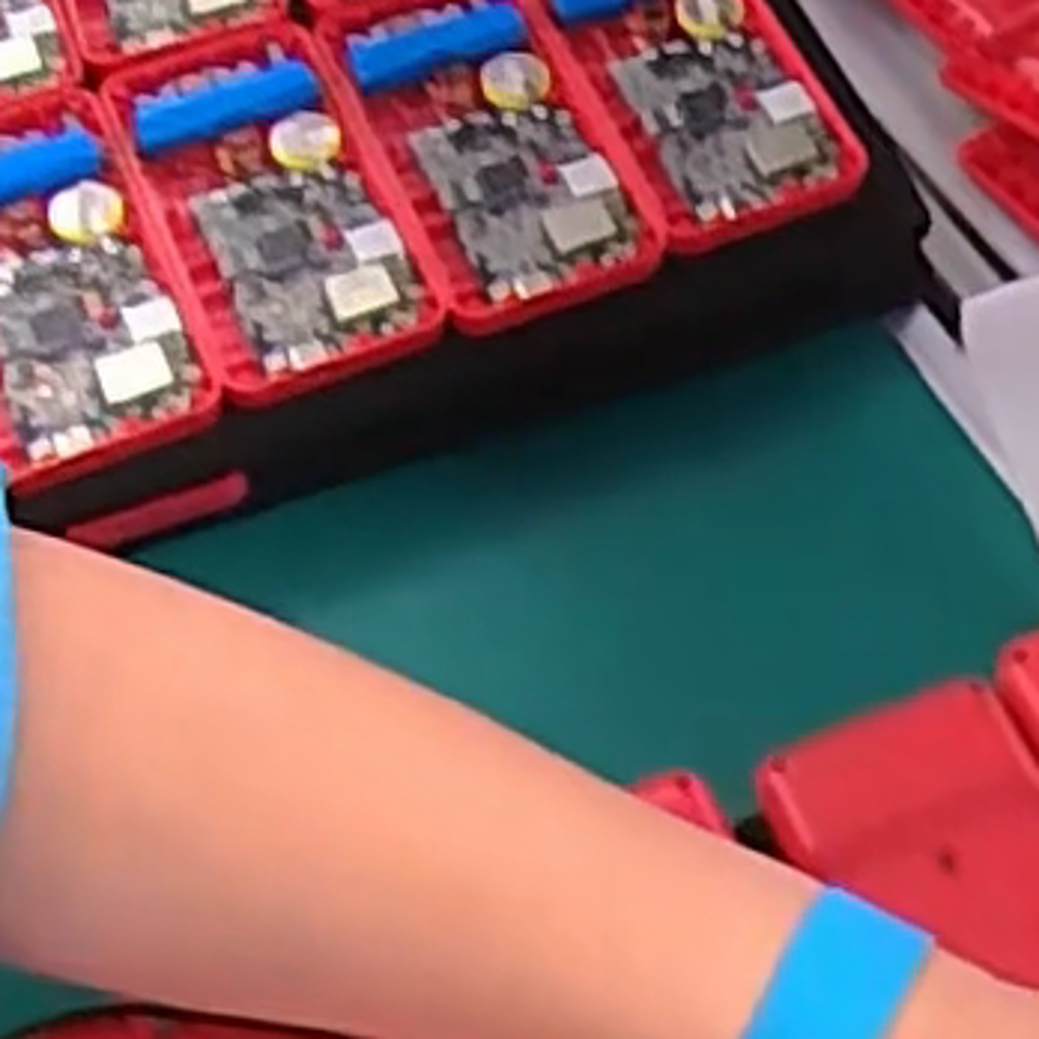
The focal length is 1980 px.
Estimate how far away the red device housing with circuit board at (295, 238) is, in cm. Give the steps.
Edge pixels: (223, 41), (353, 373)
Physical size ≈ 9.7 cm
Size in the image = √((353 − 223)² + (373 − 41)²) = 357 px
Depth = focal length × physical size ÷ size in the image = 1980 × 9.7 ÷ 357 = 53.8 cm
